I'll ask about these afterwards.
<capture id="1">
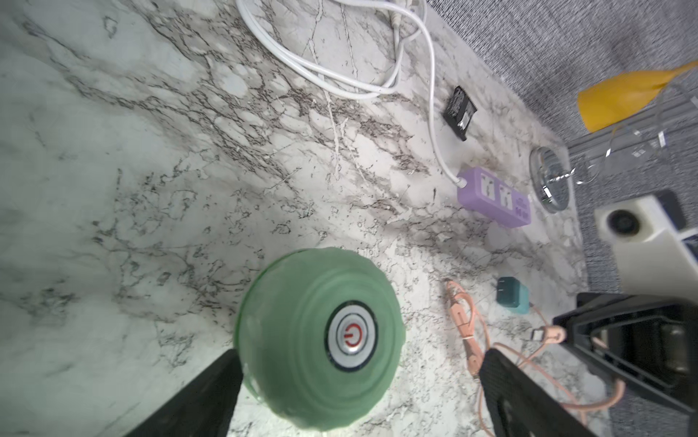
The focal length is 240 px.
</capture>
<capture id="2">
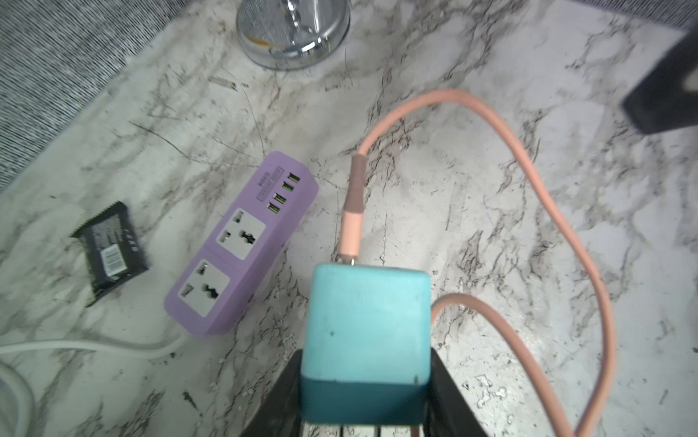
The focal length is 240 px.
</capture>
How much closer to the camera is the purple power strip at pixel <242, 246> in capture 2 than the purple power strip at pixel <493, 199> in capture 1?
15.9 cm

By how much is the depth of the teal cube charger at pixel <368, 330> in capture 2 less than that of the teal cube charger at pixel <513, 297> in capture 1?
27.9 cm

